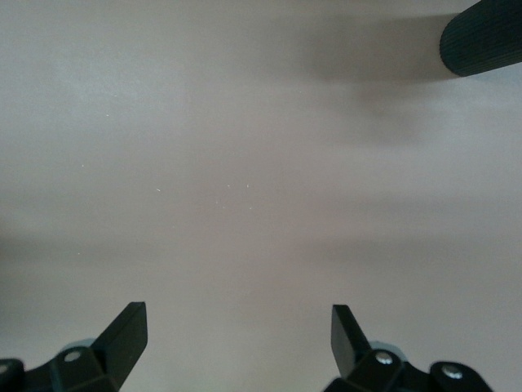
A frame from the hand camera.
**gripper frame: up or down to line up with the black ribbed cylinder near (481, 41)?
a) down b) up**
b

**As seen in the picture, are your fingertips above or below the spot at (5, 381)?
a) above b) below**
a

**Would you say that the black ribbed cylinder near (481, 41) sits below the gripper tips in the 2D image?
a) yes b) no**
b

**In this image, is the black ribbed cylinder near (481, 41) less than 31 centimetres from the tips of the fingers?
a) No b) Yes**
a

